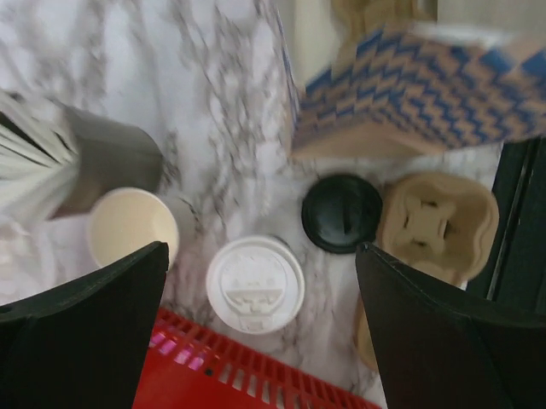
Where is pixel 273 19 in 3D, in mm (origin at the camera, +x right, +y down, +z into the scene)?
(-2, -220, 385)

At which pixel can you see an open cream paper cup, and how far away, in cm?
(132, 226), 30.8 cm

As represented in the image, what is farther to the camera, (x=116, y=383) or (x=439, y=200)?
(x=439, y=200)

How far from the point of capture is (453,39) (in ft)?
0.40

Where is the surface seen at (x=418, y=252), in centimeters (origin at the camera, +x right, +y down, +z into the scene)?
(15.1, 4.7, 35.2)

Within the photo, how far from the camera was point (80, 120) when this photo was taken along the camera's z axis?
27.4cm

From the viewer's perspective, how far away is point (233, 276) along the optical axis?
29.3 cm

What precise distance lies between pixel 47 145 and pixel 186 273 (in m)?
0.22

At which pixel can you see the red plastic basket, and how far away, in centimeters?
(222, 358), 35.2 centimeters

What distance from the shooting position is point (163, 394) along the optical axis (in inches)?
10.31

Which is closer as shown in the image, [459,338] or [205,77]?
[459,338]

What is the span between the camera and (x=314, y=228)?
1.283ft

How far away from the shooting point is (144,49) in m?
0.40

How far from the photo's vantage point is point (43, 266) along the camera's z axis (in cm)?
43.5

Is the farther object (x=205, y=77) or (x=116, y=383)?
(x=205, y=77)

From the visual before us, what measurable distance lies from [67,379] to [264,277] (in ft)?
0.71

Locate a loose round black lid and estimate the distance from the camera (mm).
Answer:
(342, 213), 388 mm

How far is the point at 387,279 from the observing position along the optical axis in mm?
109

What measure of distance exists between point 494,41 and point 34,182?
0.981 feet

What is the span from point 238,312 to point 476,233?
0.24m
